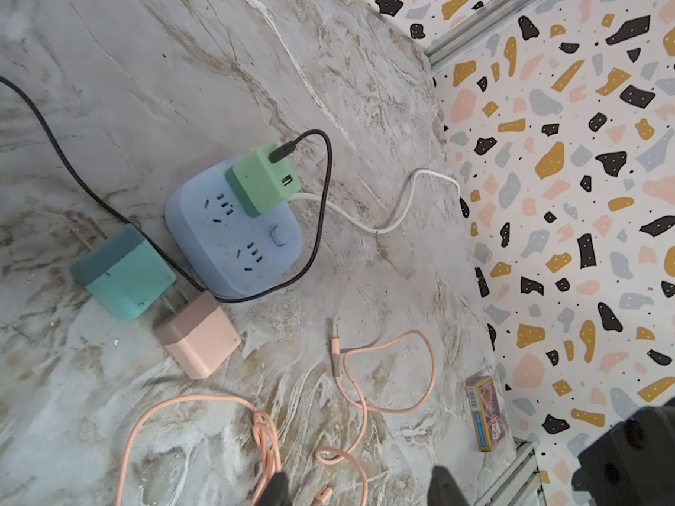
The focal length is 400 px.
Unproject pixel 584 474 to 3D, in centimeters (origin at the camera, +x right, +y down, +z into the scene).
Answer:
(8.8, 7.4, 13.6)

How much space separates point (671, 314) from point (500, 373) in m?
0.28

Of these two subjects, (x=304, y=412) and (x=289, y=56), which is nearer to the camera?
(x=304, y=412)

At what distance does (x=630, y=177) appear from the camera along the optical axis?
618 millimetres

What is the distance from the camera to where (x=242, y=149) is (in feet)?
1.25

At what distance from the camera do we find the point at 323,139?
470 mm

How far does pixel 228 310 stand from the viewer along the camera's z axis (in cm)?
32.7

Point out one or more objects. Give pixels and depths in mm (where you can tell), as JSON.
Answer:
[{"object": "green adapter", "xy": [265, 185], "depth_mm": 301}, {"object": "blue power strip", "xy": [200, 242], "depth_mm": 293}, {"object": "pink cable", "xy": [427, 366]}, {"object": "pink adapter", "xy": [197, 336], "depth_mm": 275}, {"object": "teal adapter", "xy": [122, 271], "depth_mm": 252}]

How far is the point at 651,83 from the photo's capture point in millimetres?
605

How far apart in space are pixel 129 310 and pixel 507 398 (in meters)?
0.68

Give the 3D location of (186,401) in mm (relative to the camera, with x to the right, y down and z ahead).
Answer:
(-107, 99, 285)

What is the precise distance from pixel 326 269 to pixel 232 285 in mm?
136

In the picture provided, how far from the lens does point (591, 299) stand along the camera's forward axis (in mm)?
645

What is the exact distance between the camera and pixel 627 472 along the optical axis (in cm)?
11.2

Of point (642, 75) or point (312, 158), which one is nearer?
point (312, 158)

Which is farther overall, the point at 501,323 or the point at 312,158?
the point at 501,323

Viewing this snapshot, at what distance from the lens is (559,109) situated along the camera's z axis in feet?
2.24

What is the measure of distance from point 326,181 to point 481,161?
1.458 feet
